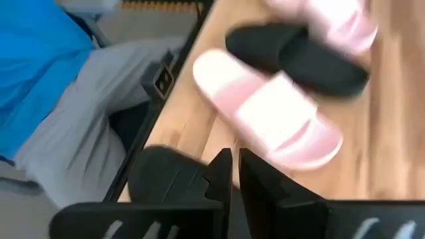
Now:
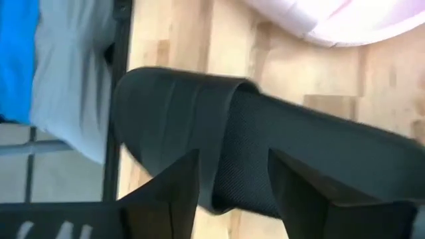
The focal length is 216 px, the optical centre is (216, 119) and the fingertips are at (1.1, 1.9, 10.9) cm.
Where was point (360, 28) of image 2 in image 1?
[293, 161]
